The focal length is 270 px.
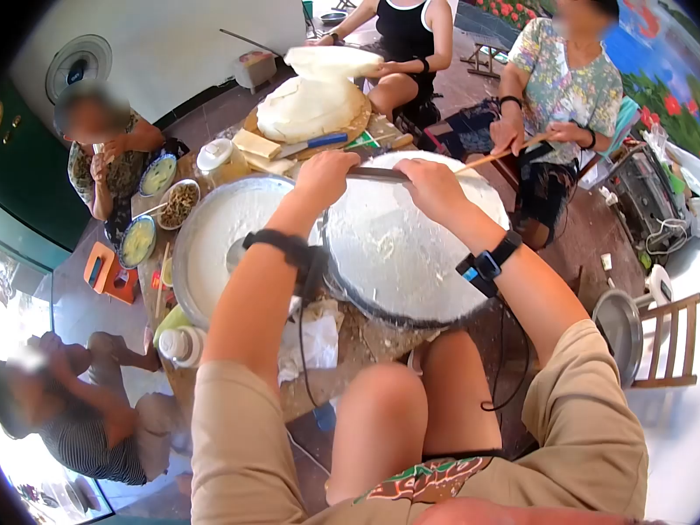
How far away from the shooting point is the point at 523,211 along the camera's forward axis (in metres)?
0.703

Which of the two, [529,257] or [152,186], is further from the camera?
[152,186]

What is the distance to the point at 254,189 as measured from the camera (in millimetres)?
625

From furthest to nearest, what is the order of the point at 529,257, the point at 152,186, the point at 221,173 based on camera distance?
the point at 152,186 > the point at 221,173 > the point at 529,257

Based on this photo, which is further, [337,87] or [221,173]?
[337,87]

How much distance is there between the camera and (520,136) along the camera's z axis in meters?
0.479

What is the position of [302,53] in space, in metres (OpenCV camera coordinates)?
(-0.182, -0.742, 0.732)

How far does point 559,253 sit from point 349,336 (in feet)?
3.701

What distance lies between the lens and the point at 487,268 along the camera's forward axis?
311 millimetres

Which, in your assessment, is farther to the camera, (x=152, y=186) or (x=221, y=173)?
(x=152, y=186)

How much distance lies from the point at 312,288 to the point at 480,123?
2.548 ft

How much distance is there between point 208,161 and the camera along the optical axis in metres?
0.574

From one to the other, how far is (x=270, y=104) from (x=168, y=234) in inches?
21.28

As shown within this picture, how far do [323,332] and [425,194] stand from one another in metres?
0.340

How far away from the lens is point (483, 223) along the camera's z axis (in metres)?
0.322

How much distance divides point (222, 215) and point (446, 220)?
0.531 meters

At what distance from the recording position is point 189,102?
1.598 meters

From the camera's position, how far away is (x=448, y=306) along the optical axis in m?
0.435

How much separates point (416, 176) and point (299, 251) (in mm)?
185

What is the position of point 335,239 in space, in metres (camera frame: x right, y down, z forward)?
(-0.026, -0.042, 0.494)

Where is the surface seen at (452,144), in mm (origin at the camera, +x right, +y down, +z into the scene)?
(331, -391, 777)

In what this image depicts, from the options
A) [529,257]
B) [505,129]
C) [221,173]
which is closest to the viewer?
[529,257]

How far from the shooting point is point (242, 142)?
0.741m
